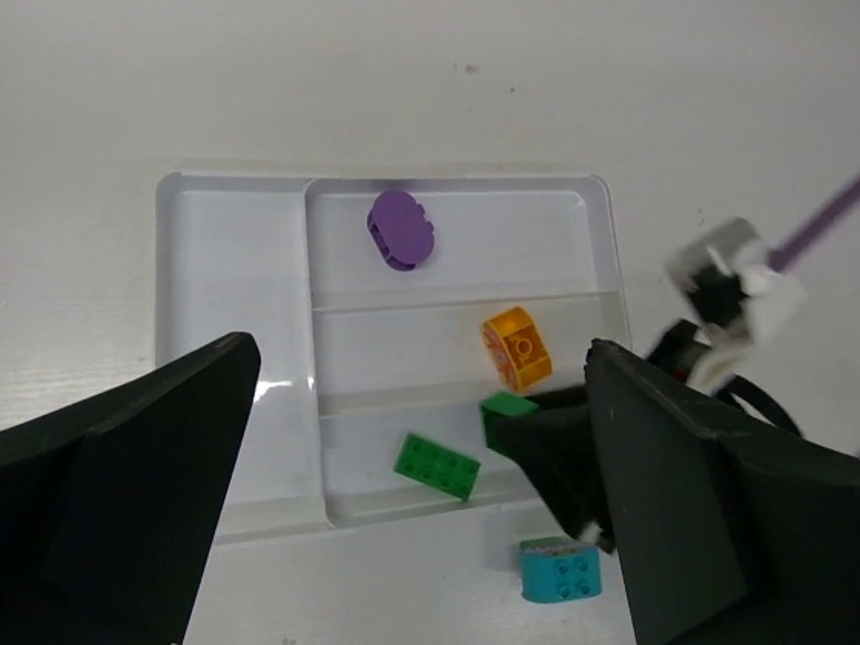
Input: Poking the cyan brick at <561, 568> so it moves away from the image's vertical centre line: left or right side?
a. left b. right
Output: a. left
Input: Which half of the picture (right or left) would you mask so that the part of the white tray at <234, 277> disappears?
a. right b. left
Output: b. left
Input: Which way must the camera pan, left or right, for the white tray at <234, 277> to leave the frame without ever passing the middle?
a. left b. right
Output: b. right
